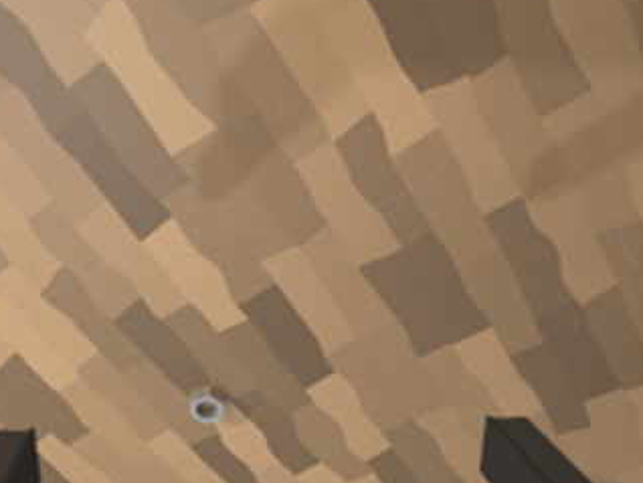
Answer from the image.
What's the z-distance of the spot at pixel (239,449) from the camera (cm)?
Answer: Estimated at 25.3 centimetres.
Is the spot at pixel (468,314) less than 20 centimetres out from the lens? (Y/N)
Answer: N
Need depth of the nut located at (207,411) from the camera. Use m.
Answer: Depth: 0.239 metres.
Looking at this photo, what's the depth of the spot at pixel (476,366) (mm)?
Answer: The spot at pixel (476,366) sits about 247 millimetres away.
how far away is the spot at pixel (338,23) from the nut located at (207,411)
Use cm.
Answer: Best guess: 15.1 centimetres.
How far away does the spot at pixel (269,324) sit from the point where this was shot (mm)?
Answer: The spot at pixel (269,324) sits about 228 millimetres away.
